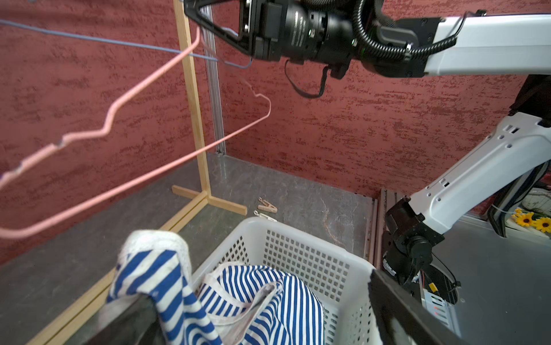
[request] What margin of depth does the point at x=241, y=65 have over the point at x=490, y=84?
[reply] Something like 28.7 centimetres.
[request] Depth check: is the point at x=355, y=282 in front of the point at x=70, y=83 from the camera's point of view?
[reply] Yes.
[request] In the actual world, the point at x=268, y=224 is how far from the point at x=70, y=83?
[reply] Straight line: 55.4 centimetres.
